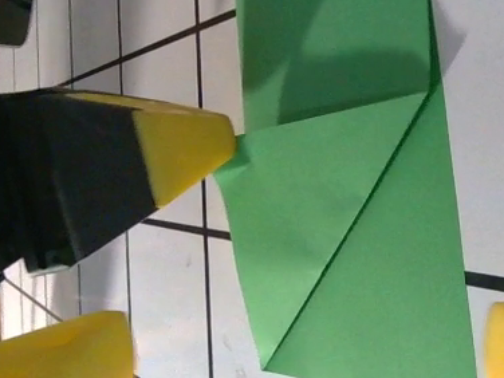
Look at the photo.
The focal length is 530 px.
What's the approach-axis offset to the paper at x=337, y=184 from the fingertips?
Approx. 0.091 m
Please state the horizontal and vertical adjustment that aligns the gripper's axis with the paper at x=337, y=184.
Right by 0.013 m; down by 0.024 m
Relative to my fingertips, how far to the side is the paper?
Right by 0.013 m
